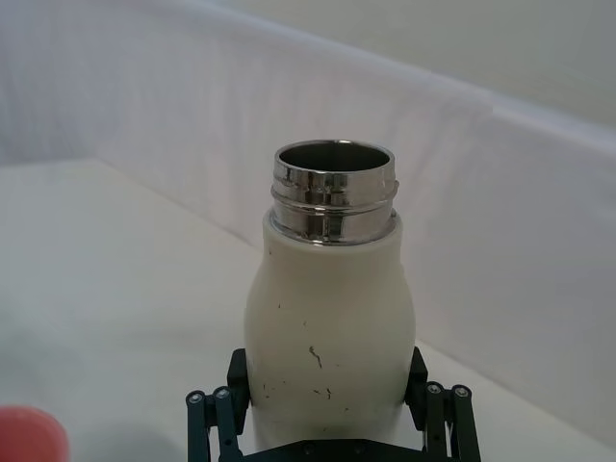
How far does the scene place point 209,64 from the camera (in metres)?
0.51

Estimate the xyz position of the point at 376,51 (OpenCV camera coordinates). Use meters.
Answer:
(0.081, -0.231, 0.469)

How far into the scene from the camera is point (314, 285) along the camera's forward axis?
12.0 centimetres

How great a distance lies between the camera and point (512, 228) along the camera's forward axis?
1.296ft

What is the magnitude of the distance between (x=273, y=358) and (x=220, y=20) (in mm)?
484

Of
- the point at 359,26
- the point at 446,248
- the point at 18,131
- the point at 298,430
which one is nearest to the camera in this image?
the point at 298,430

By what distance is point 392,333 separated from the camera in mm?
133

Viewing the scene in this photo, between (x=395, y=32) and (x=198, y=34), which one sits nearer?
(x=395, y=32)

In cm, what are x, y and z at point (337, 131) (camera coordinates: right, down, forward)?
(3.1, -12.6, 45.1)

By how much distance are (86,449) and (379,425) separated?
23.5cm

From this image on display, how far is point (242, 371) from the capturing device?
0.15 metres

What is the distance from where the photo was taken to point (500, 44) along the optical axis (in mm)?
416

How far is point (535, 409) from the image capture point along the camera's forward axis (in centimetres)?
44.2

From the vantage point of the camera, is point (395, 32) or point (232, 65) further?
point (232, 65)

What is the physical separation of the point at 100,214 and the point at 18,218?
3.74 inches

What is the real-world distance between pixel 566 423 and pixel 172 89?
0.67m

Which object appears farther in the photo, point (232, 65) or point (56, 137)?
point (56, 137)

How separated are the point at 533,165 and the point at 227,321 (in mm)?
357

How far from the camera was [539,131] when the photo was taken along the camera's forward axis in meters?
0.36

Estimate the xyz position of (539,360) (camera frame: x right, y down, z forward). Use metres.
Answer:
(0.259, 0.140, 0.427)

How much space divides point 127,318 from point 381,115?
1.135 ft

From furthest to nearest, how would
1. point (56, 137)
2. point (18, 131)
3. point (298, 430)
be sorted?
point (18, 131) → point (56, 137) → point (298, 430)

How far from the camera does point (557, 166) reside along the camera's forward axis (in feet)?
1.18
